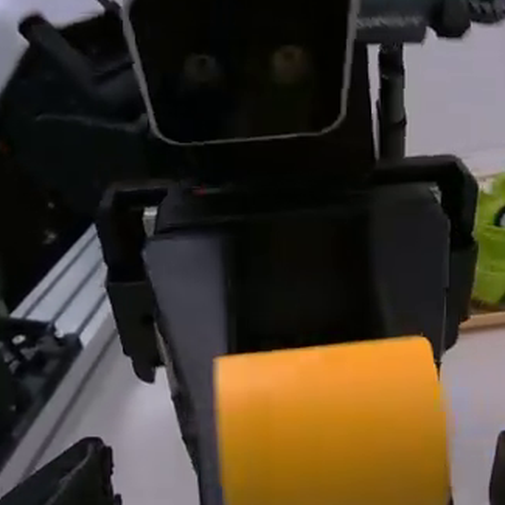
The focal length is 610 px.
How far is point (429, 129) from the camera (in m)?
0.78
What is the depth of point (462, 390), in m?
0.42
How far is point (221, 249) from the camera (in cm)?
13.9
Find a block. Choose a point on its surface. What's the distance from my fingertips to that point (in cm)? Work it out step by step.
Where the fingertips would meet: at (303, 468), depth: about 9.5 cm
Block: at (331, 448), depth: about 8.3 cm
Forward = object depth - fingertip depth = 8.3 - 9.5 = -1.2 cm
Right of the fingertips: about 0.4 cm
Down from the fingertips: about -0.7 cm
Straight-line distance = sqrt(forward^2 + right^2 + down^2) = sqrt((-1.2)^2 + 0.4^2 + (-0.7)^2) = 1.4 cm
